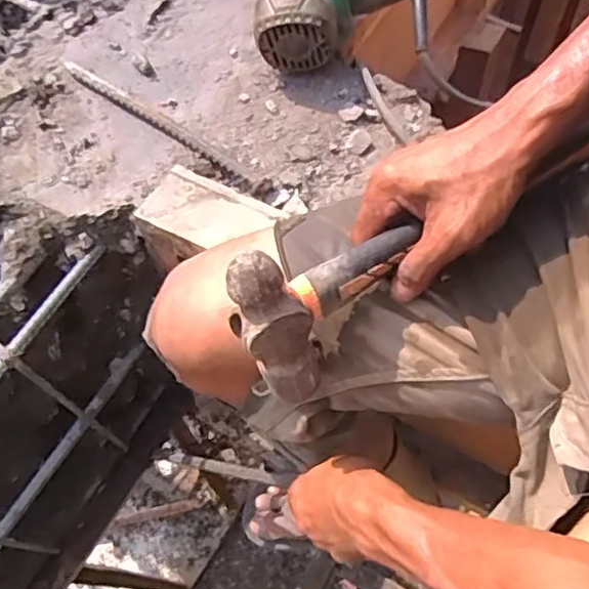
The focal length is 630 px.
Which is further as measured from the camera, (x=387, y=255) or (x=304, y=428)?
(x=304, y=428)

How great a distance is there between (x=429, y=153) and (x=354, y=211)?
0.102 meters

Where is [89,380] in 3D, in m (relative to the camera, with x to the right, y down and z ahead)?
(-0.246, 0.104, 0.767)

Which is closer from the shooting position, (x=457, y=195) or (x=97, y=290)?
(x=457, y=195)

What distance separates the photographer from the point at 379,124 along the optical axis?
0.648m

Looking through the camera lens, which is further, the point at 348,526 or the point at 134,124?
the point at 134,124

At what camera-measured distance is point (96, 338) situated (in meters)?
0.740

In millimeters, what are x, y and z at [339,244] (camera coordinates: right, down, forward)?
(32, -35, 451)

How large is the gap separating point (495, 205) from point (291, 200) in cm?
26.0

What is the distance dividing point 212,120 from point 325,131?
0.380 feet

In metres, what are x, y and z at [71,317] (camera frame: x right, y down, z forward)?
(-0.241, 0.025, 0.696)

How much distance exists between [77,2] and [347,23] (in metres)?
0.337

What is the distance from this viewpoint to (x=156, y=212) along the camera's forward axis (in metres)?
0.588

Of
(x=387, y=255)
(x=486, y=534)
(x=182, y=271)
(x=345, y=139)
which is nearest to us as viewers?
(x=486, y=534)

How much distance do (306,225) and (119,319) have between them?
1.137 feet

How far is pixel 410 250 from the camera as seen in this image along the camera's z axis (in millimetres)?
406

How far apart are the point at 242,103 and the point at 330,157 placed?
0.375 feet

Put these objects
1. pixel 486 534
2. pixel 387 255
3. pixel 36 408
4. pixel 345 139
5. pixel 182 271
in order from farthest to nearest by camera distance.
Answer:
1. pixel 36 408
2. pixel 345 139
3. pixel 182 271
4. pixel 387 255
5. pixel 486 534

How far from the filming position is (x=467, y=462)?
32.15 inches

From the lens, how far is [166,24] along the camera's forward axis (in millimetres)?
722

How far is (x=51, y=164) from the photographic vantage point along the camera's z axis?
24.79 inches

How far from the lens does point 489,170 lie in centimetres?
37.4

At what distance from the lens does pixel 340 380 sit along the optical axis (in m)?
0.456
